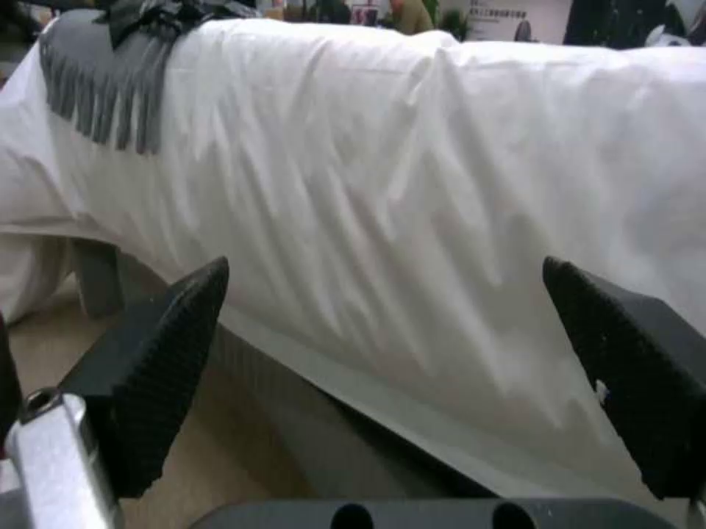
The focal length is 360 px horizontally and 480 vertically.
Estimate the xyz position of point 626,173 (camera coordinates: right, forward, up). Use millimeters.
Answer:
(185, 245, 47)

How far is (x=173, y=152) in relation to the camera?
19.11 inches

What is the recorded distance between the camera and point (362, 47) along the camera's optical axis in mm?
358

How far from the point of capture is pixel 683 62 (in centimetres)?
25.0

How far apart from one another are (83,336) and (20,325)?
0.149 meters

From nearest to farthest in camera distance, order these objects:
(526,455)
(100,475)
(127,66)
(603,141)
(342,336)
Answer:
(100,475) < (603,141) < (526,455) < (342,336) < (127,66)

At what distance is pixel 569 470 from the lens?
1.004ft

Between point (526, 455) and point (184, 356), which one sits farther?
point (526, 455)

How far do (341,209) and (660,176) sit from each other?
0.248 m

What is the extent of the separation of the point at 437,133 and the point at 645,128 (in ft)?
0.471

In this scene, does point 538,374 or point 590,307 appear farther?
point 538,374

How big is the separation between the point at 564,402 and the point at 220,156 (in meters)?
0.406

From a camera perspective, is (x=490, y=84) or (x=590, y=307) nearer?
(x=590, y=307)

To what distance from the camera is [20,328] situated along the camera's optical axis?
837 mm

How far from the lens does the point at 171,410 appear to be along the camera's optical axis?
0.284 ft

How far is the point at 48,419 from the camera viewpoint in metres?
0.064

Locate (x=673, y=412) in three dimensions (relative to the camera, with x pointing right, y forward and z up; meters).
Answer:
(0.063, 0.071, -0.022)

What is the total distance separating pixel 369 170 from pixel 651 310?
27.1 centimetres

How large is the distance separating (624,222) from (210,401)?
0.732 m

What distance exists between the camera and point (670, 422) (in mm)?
72

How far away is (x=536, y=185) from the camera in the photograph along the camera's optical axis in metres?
0.269

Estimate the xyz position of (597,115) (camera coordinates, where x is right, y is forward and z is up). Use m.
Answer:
(0.174, 0.257, 0.080)

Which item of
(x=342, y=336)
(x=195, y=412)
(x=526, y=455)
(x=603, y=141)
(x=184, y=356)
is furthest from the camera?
(x=195, y=412)
